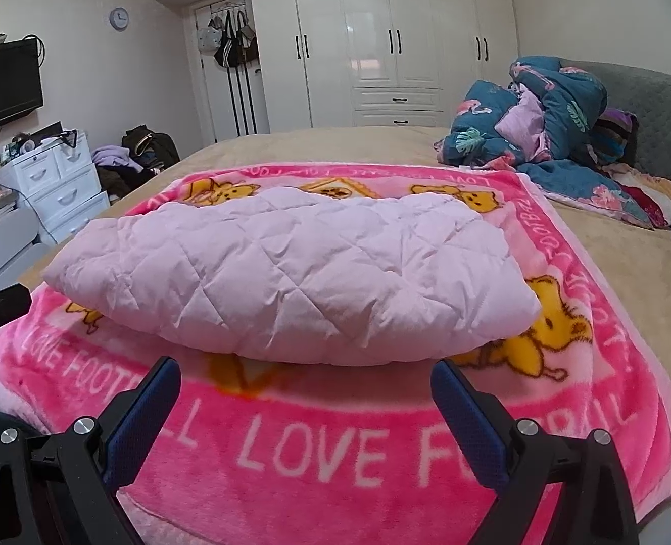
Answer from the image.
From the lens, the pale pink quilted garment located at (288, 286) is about 26.6 cm away.
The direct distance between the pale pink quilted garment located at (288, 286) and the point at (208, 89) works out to 361.0 cm.
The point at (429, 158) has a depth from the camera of 102.3 cm.
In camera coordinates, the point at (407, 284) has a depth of 26.2 cm.
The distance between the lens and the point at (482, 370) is 26.9 cm.
